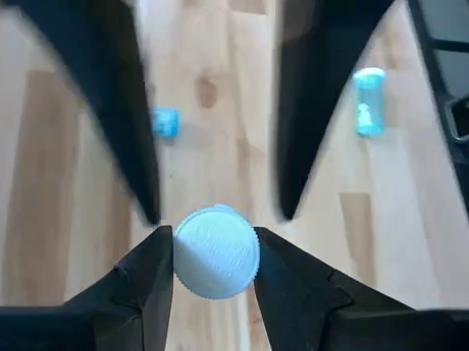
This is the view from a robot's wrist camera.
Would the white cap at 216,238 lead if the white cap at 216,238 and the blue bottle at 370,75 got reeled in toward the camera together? yes
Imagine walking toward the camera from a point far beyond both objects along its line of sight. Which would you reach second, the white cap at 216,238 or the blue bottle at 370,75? the white cap
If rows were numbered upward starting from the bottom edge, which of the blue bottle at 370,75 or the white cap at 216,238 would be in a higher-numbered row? the blue bottle
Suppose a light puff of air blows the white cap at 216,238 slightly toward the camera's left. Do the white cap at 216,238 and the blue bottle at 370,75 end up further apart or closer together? further apart
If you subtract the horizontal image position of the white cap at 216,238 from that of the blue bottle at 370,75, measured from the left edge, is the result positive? yes
